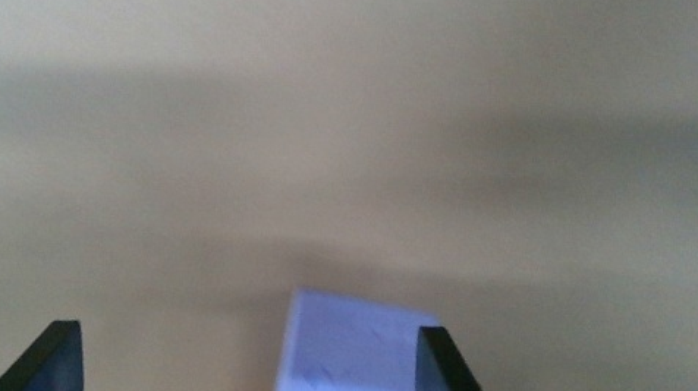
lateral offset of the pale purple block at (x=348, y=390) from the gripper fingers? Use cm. Right 3.2cm.
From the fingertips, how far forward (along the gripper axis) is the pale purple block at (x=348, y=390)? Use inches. 1.2in.
